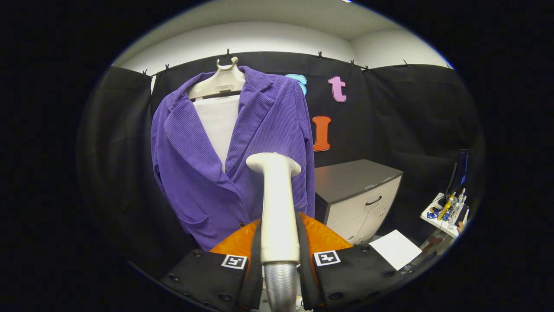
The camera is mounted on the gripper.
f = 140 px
Query: Estimate, in the real 3D scene, the distance from the purple jacket at [194, 173] to the steamer at [277, 204].
A) 0.265 meters B) 0.132 meters C) 0.532 meters
Result: A) 0.265 meters
Query: Is the purple jacket at [194, 173] nearer to the point the photo was taken from than the steamer at [277, 204]?
A) No B) Yes
Result: A) No
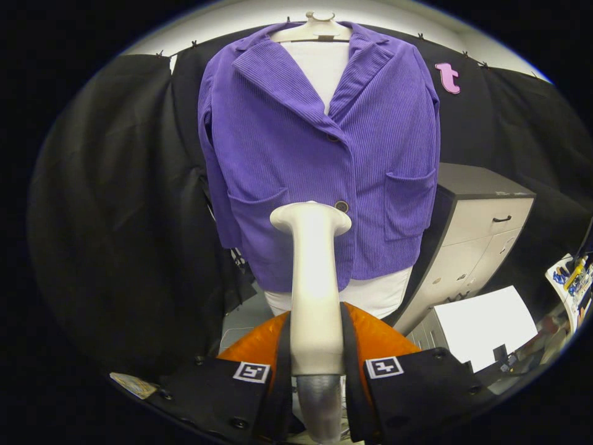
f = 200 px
Query: Estimate, in the real 3D scene, the distance from the patch pocket at [409, 204] to the cabinet at [474, 228].
A) 0.152 meters B) 0.294 meters
Result: B) 0.294 meters
Query: Is the spot at [403, 311] nearer to the point the photo was taken from than the spot at [305, 84]?
A) No B) Yes
Result: A) No
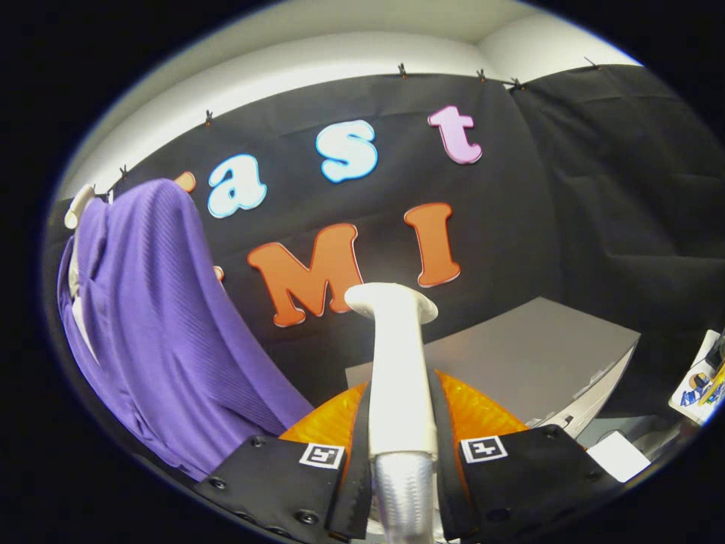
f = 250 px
Query: Estimate, in the real 3D scene, the distance from the grey table at [532, 347] to the spot at [328, 225].
A) 0.696 meters B) 0.496 meters
Result: A) 0.696 meters
Query: Is the spot at [406, 152] nearer to the point the photo was taken from than the grey table at [532, 347]?
A) Yes B) No
Result: B) No
